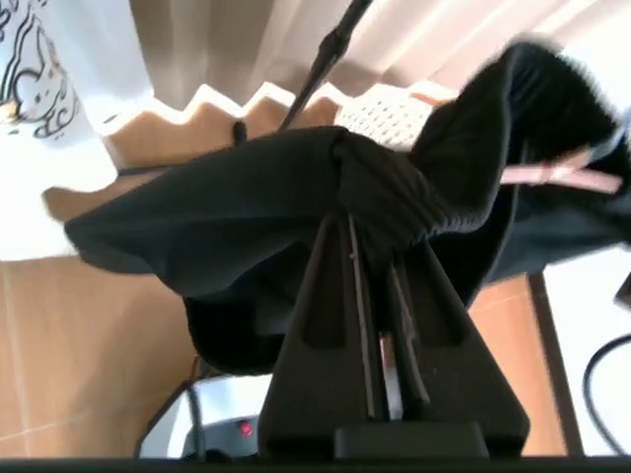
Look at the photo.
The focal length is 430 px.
The point at x=168, y=37 has a depth from the camera of 3 ft.
Depth-wise, of the point at x=492, y=331 and the point at x=72, y=317, the nearer is the point at x=72, y=317.
The Euclidean distance from the point at x=72, y=317 to the point at x=492, y=331 measures 4 ft.
From the lens, the point at x=271, y=83 is about 4 ft away.
Of the point at x=237, y=128 and the point at x=86, y=446, the one farther from the camera is the point at x=237, y=128.
From where the picture was taken, the point at x=243, y=99 is about 4 ft away.
